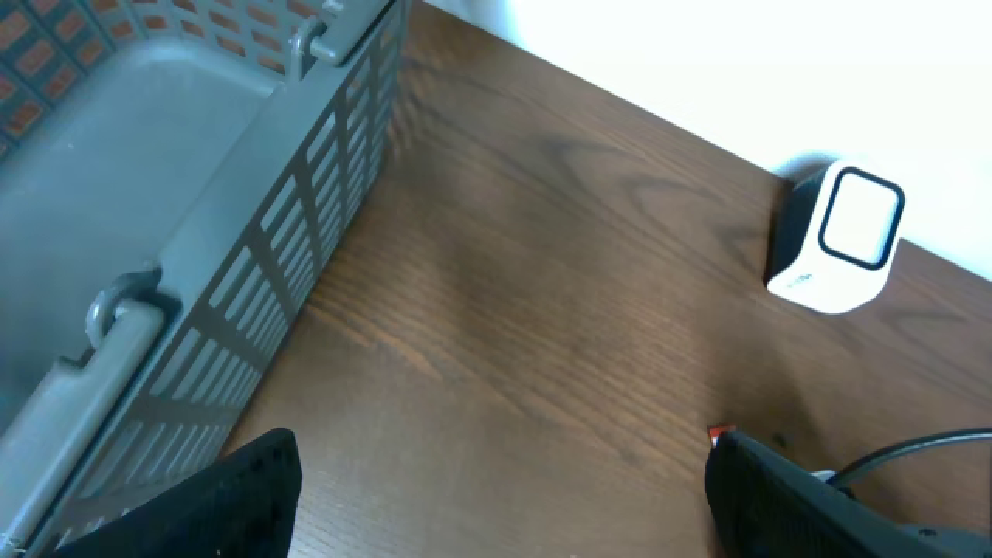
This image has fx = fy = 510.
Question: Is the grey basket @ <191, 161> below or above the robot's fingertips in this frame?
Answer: above

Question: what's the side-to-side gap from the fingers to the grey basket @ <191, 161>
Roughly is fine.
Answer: 25cm left

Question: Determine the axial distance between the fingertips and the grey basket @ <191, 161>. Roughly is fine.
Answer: 34cm

